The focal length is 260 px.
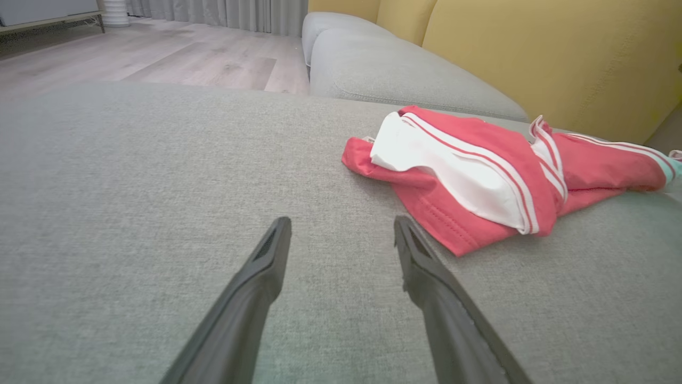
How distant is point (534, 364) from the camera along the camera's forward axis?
0.445 ft

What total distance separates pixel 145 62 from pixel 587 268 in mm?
2191

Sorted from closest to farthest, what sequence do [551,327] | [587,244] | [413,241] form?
[413,241] → [551,327] → [587,244]

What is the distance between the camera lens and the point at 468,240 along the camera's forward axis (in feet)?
0.548

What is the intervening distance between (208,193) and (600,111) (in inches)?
34.40

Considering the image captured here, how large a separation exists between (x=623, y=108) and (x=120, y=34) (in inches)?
122.77

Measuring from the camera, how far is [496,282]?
0.165 meters

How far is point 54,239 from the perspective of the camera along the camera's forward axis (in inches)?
5.55

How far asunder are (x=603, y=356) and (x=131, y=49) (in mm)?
2576

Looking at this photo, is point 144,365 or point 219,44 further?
point 219,44

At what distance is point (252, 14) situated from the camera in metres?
2.957

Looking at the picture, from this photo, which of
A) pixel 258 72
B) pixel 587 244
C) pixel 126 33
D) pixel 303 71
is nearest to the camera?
pixel 587 244

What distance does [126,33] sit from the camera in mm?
2101

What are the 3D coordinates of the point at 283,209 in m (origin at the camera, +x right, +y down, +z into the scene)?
(-0.040, 0.004, 0.181)

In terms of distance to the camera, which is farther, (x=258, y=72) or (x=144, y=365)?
(x=258, y=72)

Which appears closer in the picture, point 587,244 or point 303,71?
point 587,244

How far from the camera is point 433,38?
53.12 inches

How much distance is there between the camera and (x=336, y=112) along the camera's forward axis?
331mm

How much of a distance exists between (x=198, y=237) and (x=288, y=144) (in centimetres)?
12.3

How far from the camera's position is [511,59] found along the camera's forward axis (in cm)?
82.2

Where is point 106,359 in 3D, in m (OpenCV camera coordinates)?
(-0.103, 0.068, 0.108)

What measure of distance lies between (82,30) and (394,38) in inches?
102.58

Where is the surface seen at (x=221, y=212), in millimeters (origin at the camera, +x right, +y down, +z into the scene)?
(-79, 6, 172)
